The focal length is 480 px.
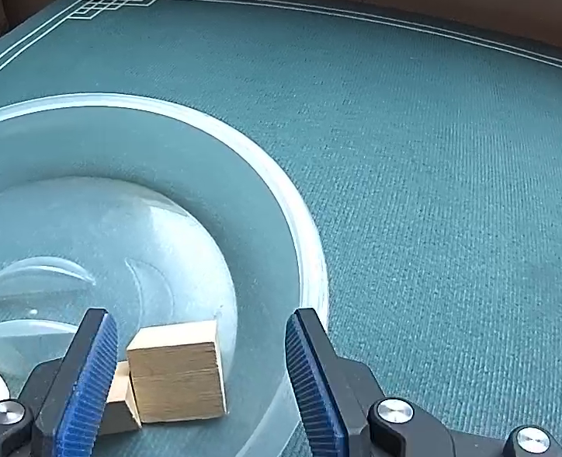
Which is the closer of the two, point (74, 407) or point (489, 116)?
point (74, 407)

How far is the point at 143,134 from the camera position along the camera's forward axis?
217 millimetres

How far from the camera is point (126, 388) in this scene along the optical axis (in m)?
0.135

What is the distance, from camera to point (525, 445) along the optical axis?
0.073m

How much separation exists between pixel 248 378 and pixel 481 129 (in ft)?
0.672

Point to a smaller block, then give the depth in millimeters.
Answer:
(120, 407), 131 millimeters

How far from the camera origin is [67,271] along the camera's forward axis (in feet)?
0.607

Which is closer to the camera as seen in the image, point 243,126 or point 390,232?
point 390,232

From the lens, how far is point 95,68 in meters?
0.305

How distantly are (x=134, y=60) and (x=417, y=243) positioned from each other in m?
0.232

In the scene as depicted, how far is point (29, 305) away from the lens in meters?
0.174

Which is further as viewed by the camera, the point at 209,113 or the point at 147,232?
the point at 209,113

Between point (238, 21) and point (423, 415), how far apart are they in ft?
1.132

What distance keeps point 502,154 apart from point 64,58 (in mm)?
309

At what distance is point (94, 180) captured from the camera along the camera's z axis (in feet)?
0.738

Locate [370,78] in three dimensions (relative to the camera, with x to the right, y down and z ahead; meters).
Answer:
(0.061, -0.097, 0.301)

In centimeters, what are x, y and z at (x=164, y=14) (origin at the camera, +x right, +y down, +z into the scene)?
(-9.6, -18.2, 36.8)

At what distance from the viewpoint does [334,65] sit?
31.0 cm
